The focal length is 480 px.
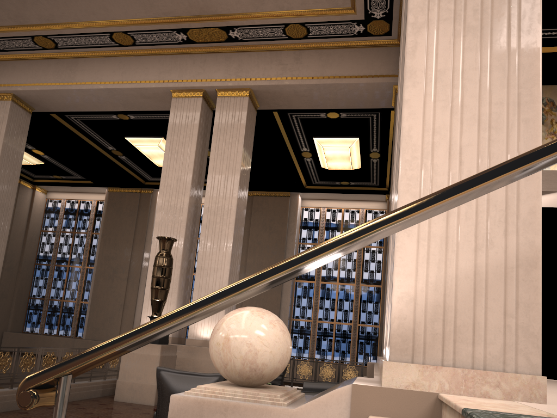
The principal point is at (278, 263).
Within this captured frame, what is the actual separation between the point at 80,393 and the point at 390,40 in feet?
28.0

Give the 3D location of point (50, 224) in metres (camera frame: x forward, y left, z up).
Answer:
(19.01, 9.03, 1.57)

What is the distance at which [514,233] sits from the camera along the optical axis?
93.6 inches

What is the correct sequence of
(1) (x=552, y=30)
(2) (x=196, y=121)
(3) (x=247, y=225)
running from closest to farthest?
(1) (x=552, y=30) < (2) (x=196, y=121) < (3) (x=247, y=225)

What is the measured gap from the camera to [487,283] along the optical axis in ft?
7.76

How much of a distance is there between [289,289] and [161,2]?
9.43 meters

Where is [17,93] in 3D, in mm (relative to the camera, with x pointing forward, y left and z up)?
(11221, 6120, 3995)

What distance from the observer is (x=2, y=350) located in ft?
57.0

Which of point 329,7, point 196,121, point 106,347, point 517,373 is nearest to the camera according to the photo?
point 106,347

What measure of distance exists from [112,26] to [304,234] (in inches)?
359

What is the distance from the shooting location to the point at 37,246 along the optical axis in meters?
18.9

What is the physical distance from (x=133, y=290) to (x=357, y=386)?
15787mm

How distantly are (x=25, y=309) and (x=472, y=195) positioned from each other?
19770 millimetres

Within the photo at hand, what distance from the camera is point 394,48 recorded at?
9.44 metres

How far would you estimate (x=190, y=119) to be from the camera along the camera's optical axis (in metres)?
10.2

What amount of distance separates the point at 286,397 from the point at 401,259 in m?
0.97

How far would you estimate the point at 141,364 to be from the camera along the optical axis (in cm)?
775

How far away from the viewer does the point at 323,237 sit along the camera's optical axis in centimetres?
1676

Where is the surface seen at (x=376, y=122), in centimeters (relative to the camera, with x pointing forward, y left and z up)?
(1131, -232, 335)

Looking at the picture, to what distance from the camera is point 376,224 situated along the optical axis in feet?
6.07

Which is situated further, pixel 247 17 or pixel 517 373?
pixel 247 17

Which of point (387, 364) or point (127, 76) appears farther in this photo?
point (127, 76)
